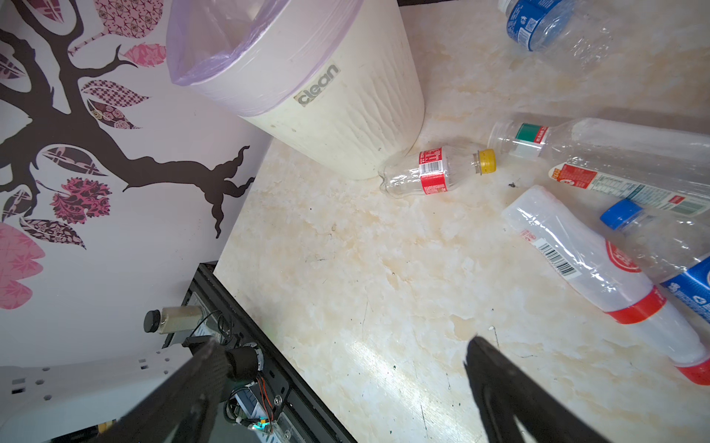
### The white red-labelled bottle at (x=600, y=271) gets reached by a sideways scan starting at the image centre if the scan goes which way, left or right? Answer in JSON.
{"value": "right"}

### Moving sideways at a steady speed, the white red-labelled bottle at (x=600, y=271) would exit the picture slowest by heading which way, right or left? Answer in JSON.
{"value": "left"}

